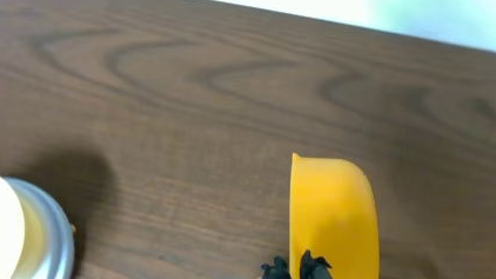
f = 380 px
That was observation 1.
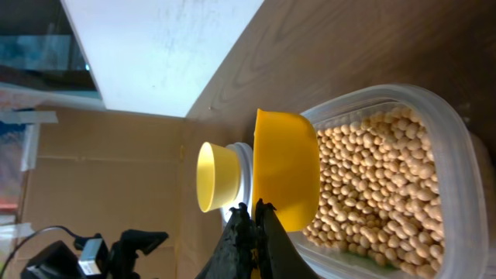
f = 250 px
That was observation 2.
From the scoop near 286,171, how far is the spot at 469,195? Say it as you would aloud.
Seven centimetres.
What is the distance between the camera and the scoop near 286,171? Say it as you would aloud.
Eleven centimetres.
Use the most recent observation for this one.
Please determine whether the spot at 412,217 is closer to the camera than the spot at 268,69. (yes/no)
Yes.
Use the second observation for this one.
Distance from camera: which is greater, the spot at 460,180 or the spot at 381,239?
The spot at 381,239.
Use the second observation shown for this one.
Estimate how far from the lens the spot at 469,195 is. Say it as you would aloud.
Ten centimetres.
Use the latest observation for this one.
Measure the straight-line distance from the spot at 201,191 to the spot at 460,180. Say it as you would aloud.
Forty-two centimetres.
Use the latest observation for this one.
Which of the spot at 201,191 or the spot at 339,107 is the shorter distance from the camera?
The spot at 339,107.
